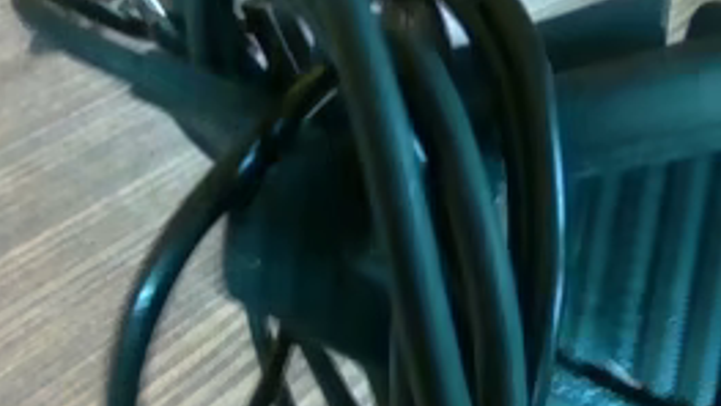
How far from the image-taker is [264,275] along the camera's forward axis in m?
0.090

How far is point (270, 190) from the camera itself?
89mm

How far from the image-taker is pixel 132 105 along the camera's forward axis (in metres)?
0.275

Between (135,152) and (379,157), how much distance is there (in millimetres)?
209

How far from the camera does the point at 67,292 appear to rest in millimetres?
263

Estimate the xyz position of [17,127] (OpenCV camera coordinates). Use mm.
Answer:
(-92, -21, 260)

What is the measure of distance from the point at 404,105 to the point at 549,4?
30.2cm

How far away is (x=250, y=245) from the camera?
9.0 centimetres

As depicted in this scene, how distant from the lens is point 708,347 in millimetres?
93

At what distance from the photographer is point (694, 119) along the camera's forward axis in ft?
0.277

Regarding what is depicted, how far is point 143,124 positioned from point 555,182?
0.210 meters

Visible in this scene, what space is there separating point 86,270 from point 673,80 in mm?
212

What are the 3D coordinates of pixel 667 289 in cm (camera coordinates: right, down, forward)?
(3.3, 0.9, 9.3)

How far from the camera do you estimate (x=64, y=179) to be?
0.868 feet

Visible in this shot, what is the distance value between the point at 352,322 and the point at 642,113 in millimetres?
36

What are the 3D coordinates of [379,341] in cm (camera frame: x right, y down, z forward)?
(0.2, 1.4, 9.1)

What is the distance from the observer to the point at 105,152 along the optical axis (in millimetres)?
271
